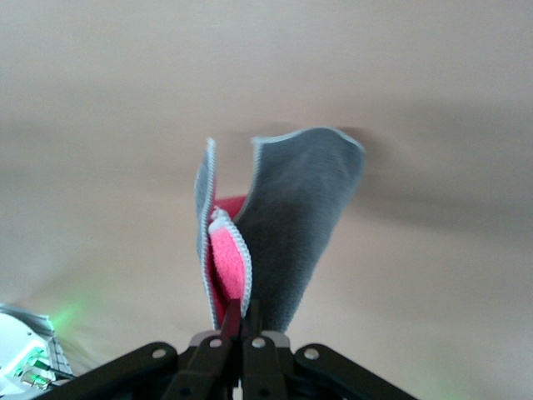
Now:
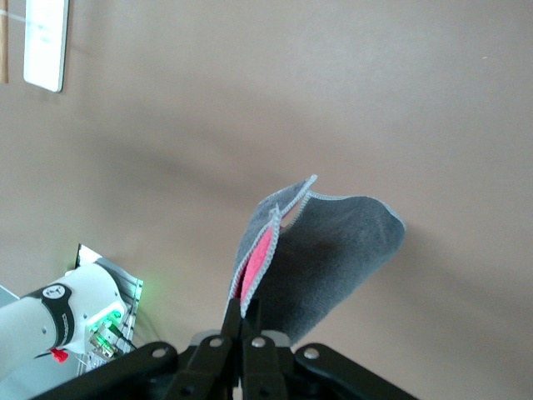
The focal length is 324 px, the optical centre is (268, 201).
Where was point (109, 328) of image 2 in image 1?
[35, 365]
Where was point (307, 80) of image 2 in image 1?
[71, 94]
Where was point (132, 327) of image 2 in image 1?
[63, 354]
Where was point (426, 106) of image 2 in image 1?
[185, 92]
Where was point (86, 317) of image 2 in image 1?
[1, 367]
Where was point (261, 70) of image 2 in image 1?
[26, 94]
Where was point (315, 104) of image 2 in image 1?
[90, 118]
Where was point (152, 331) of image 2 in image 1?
[82, 355]
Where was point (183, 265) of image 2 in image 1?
[70, 293]
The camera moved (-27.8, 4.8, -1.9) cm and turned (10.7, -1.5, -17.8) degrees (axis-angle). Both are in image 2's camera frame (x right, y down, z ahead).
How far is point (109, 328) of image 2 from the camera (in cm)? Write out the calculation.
In image 1: (35, 365)
Lens distortion: small
Without the rotation = (35, 365) rotated by (-10.7, 1.5, 17.8) degrees = (-25, 355)
Disparity in x = -25 − 109 = -134 px
Pixels from centre = -25 − 268 = -293 px
Depth = (focal length × move right − pixels from centre × move ahead) ÷ disparity = (324 × (-27.8) − (-293) × (-1.9)) ÷ (-134) = (-9007.2 − 556.7) ÷ (-134) = -9563.9 ÷ (-134) = 71.4 cm
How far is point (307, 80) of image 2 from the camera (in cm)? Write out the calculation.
In image 1: (71, 94)
Lens distortion: small
Without the rotation = (71, 94) rotated by (-10.7, 1.5, 17.8) degrees = (123, 109)
Disparity in x = 123 − 307 = -184 px
Pixels from centre = 123 − 268 = -145 px
Depth = (focal length × move right − pixels from centre × move ahead) ÷ disparity = (324 × (-27.8) − (-145) × (-1.9)) ÷ (-184) = (-9007.2 − 275.5) ÷ (-184) = -9282.7 ÷ (-184) = 50.4 cm
